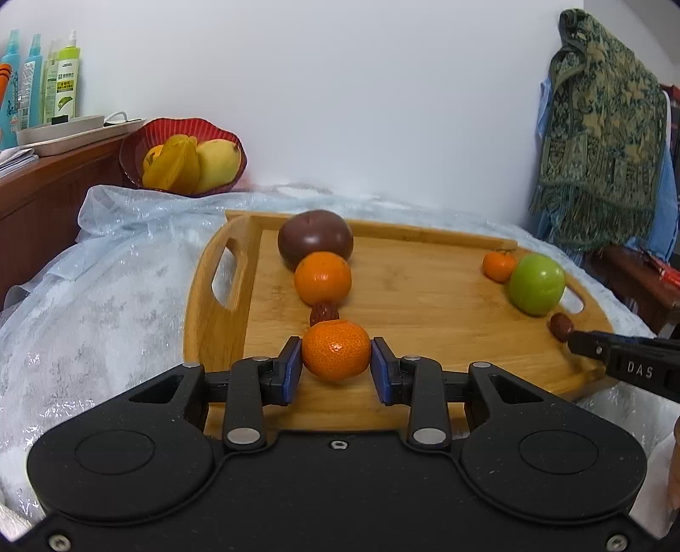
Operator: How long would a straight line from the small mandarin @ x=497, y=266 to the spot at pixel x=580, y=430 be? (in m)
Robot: They're about 0.287m apart.
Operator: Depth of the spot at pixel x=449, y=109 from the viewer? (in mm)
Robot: I'd estimate 616mm.
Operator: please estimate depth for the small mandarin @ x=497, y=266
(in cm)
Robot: Approximately 31.0cm.
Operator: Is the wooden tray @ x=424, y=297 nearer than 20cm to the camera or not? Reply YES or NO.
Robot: NO
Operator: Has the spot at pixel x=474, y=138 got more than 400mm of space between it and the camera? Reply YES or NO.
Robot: YES
